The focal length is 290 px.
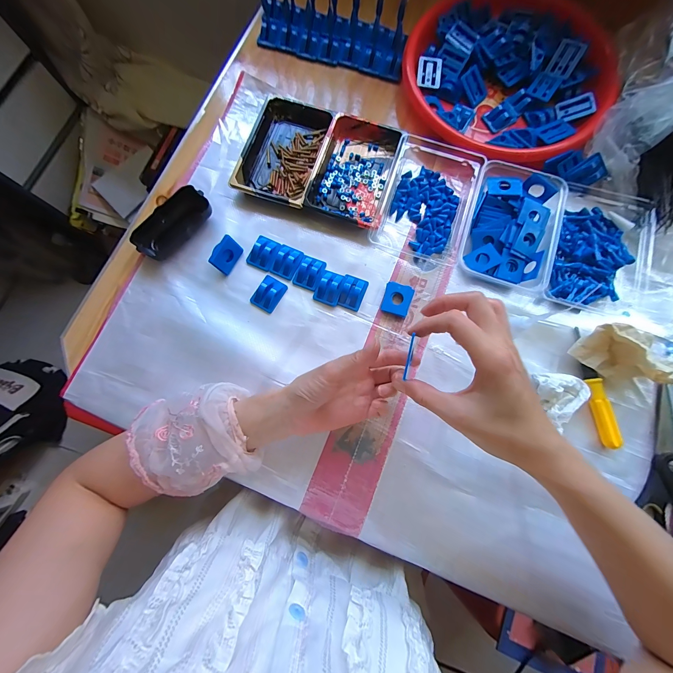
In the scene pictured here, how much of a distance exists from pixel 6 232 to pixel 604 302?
1.653 meters

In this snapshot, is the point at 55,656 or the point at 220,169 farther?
the point at 220,169

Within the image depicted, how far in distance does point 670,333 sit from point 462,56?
495 millimetres

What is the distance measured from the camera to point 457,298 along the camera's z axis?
0.823ft

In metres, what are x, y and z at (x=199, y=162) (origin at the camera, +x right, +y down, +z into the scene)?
(-0.205, -0.260, 0.439)

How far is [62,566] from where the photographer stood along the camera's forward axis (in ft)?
0.781

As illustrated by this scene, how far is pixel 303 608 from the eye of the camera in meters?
0.278

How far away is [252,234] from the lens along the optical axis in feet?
1.348

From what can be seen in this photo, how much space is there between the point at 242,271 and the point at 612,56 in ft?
1.987

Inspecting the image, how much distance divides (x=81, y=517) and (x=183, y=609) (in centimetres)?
12.8

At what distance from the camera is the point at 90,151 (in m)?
0.918

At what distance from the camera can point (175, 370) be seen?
0.382m

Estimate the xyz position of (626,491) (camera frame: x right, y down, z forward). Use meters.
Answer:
(0.339, 0.181, 0.344)

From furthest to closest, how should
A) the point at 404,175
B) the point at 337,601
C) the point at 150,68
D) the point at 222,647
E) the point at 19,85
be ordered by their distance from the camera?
the point at 150,68
the point at 19,85
the point at 404,175
the point at 337,601
the point at 222,647

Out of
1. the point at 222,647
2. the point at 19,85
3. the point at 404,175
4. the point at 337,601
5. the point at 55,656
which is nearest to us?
the point at 55,656

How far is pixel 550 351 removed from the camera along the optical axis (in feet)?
1.246

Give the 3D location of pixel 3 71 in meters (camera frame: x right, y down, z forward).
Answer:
(-0.818, -0.652, 0.723)

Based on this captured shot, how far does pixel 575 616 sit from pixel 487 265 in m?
0.419

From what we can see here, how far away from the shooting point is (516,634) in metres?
0.568

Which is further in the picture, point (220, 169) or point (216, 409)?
point (220, 169)

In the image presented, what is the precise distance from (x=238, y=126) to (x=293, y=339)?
0.347 m

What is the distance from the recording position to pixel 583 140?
1.333 feet
